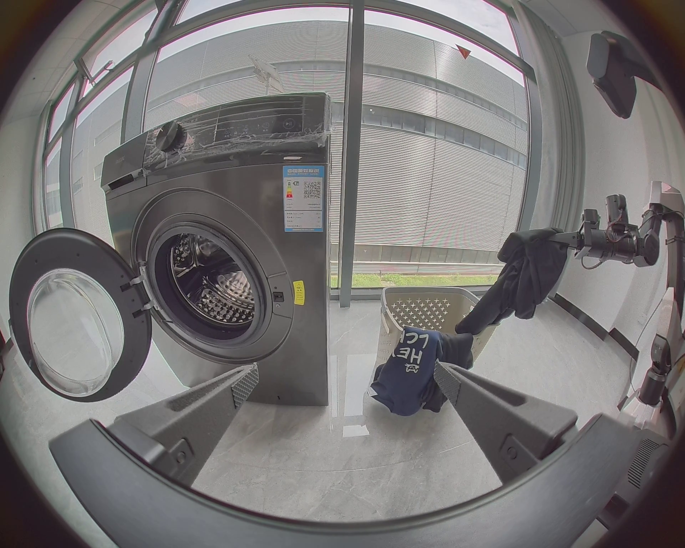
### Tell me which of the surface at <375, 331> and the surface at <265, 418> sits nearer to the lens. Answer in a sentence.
The surface at <265, 418> is closest.

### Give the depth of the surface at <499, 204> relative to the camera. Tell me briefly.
About 1.095 meters from the camera.

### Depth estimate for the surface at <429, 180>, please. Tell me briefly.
Estimated at 0.995 meters.

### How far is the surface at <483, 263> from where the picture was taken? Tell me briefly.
Around 1.316 meters.

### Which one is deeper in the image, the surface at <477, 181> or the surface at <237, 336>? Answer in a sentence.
I'd go with the surface at <477, 181>.

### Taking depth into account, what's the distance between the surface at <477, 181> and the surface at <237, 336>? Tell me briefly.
About 1.538 meters.

